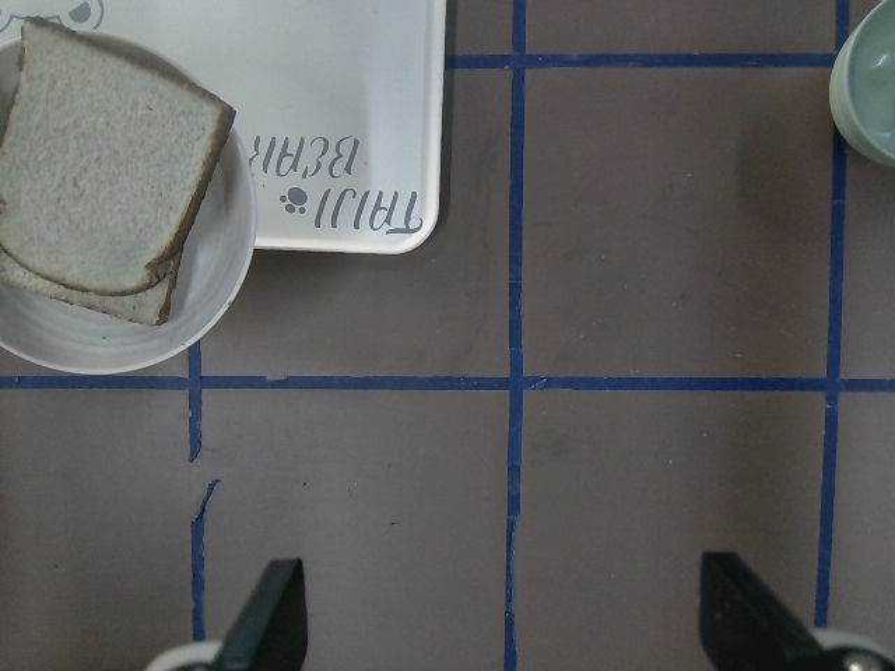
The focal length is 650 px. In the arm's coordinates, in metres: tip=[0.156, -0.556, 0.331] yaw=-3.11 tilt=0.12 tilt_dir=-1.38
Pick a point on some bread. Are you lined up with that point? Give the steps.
Bread: pixel (113, 143)
Where the gripper would land: (477, 413)
Gap right in the picture ≈ -0.183 m
Gap up in the picture ≈ 0.162 m
Picture right, in the arm's axes = (cos(yaw), sin(yaw)) = (cos(-3.11), sin(-3.11)) = (-1.000, -0.032)
Picture up, in the arm's axes = (-sin(yaw), cos(yaw)) = (0.032, -1.000)
Move = gap right * picture right + gap up * picture up = -0.183 * (-1.000, -0.032) + 0.162 * (0.032, -1.000) = (0.188, -0.156) m
New position = tip + move = (0.156, -0.556) + (0.188, -0.156) = (0.344, -0.712) m
Length of the move = sqrt(0.188^2 + (-0.156)^2) = 0.244 m
Lined up (within 0.02 m)? 0.244 >= 0.02, so no
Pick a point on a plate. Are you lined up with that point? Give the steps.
Plate: pixel (53, 334)
Where the gripper would land: (477, 413)
Gap right in the picture ≈ -0.246 m
Gap up in the picture ≈ 0.066 m
Picture right, in the arm's axes = (cos(yaw), sin(yaw)) = (cos(-3.11), sin(-3.11)) = (-1.000, -0.032)
Picture up, in the arm's axes = (-sin(yaw), cos(yaw)) = (0.032, -1.000)
Move = gap right * picture right + gap up * picture up = -0.246 * (-1.000, -0.032) + 0.066 * (0.032, -1.000) = (0.248, -0.058) m
New position = tip + move = (0.156, -0.556) + (0.248, -0.058) = (0.404, -0.614) m
Length of the move = sqrt(0.248^2 + (-0.058)^2) = 0.255 m
Lined up (within 0.02 m)? 0.255 >= 0.02, so no
